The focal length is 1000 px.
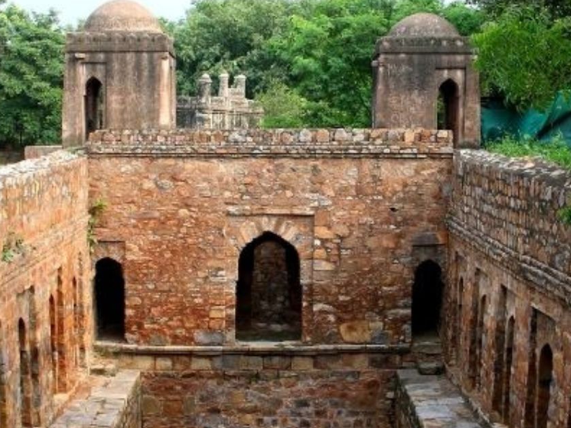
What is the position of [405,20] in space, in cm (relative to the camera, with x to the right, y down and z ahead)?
(184, -295, 1516)

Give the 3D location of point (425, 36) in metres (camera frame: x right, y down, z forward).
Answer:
(2.04, -2.60, 14.52)

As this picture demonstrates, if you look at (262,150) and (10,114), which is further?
(10,114)

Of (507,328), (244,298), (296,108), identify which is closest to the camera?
(507,328)

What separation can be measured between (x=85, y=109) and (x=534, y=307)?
28.3 feet

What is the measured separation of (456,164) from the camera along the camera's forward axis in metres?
12.6

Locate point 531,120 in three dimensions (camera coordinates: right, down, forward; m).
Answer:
(4.17, -1.58, 16.76)

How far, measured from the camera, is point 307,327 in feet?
45.0

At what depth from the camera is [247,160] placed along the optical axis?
13.4 metres

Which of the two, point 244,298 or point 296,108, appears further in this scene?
point 296,108

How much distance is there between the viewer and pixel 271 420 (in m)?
13.8

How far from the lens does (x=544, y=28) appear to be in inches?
177

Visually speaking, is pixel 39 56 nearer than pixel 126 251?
No

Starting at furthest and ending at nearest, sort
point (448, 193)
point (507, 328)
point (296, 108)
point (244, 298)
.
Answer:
1. point (296, 108)
2. point (244, 298)
3. point (448, 193)
4. point (507, 328)

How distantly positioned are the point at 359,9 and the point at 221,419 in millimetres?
11237

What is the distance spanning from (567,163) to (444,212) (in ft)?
19.5

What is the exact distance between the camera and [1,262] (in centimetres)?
892

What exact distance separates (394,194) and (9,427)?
6120 millimetres

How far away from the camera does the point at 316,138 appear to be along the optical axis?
13252 millimetres

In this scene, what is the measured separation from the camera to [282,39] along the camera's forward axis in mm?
30050

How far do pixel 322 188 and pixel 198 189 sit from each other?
1.67 m

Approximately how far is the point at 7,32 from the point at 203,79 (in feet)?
23.6

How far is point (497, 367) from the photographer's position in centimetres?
998
